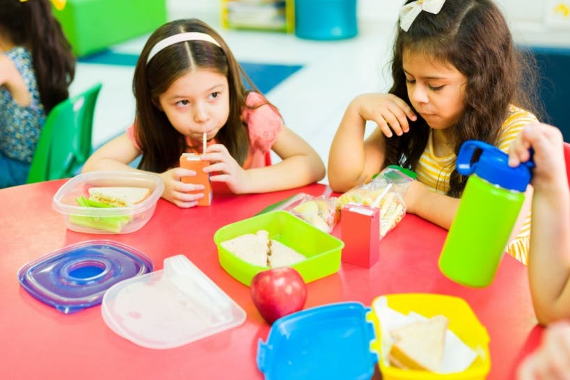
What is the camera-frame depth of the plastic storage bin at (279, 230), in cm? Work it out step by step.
Edge pixels: (217, 251), (343, 244)
True span across the view ≈ 21.2 cm
Apparent span = √((343 − 217)² + (251 − 244)²) = 126 px
Focal length ≈ 740 px
Depth = focal length × true span / apparent span = 740 × 21.2 / 126 = 124.5 cm
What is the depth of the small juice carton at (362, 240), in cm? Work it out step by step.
Edge pixels: (359, 205), (359, 267)
True span across the view ≈ 9.9 cm
Apparent span = 267 − 205 = 62 px
Depth = focal length × true span / apparent span = 740 × 9.9 / 62 = 118.2 cm
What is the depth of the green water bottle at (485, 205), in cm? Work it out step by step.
Edge pixels: (499, 149), (457, 283)
True span across the view ≈ 19.3 cm
Apparent span = √((499 − 457)² + (283 − 149)²) = 140 px
Depth = focal length × true span / apparent span = 740 × 19.3 / 140 = 102.0 cm
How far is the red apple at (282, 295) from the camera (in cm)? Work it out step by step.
Edge pixels: (254, 304), (303, 279)
True span across the view ≈ 7.6 cm
Apparent span = √((303 − 254)² + (304 − 279)²) = 55 px
Depth = focal length × true span / apparent span = 740 × 7.6 / 55 = 102.3 cm
